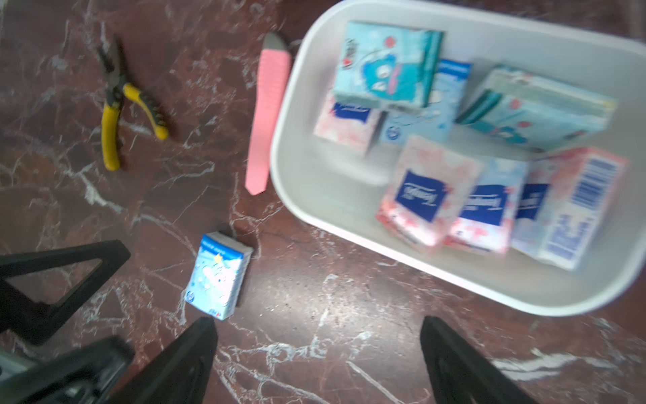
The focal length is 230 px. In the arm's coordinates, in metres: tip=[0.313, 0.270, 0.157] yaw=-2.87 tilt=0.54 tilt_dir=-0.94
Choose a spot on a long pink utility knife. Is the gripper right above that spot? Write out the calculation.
Long pink utility knife: pixel (269, 119)
Going straight down, the gripper lands at: (347, 257)
Error right in the image ≈ -0.080 m
Error up in the image ≈ 0.135 m
Image right, in the arm's axes = (cos(yaw), sin(yaw)) = (cos(-2.87), sin(-2.87)) = (-0.963, -0.268)
Image up, in the arm's axes = (-sin(yaw), cos(yaw)) = (0.268, -0.963)
Move = error right × image right + error up × image up = -0.080 × (-0.963, -0.268) + 0.135 × (0.268, -0.963) = (0.113, -0.109) m
Goal = tip + move = (0.313, 0.270) + (0.113, -0.109) = (0.426, 0.161) m
Distance to move = √(0.113² + (-0.109)²) = 0.157 m
Lined up (within 0.02 m)? 0.157 ≥ 0.02, so no
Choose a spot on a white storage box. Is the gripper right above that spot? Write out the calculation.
White storage box: pixel (290, 140)
Going straight down, the gripper lands at: (347, 257)
Error right in the image ≈ -0.046 m
Error up in the image ≈ 0.104 m
Image right, in the arm's axes = (cos(yaw), sin(yaw)) = (cos(-2.87), sin(-2.87)) = (-0.963, -0.268)
Image up, in the arm's axes = (-sin(yaw), cos(yaw)) = (0.268, -0.963)
Move = error right × image right + error up × image up = -0.046 × (-0.963, -0.268) + 0.104 × (0.268, -0.963) = (0.072, -0.088) m
Goal = tip + move = (0.313, 0.270) + (0.072, -0.088) = (0.385, 0.182) m
Distance to move = √(0.072² + (-0.088)²) = 0.114 m
Lined up (within 0.02 m)? 0.114 ≥ 0.02, so no
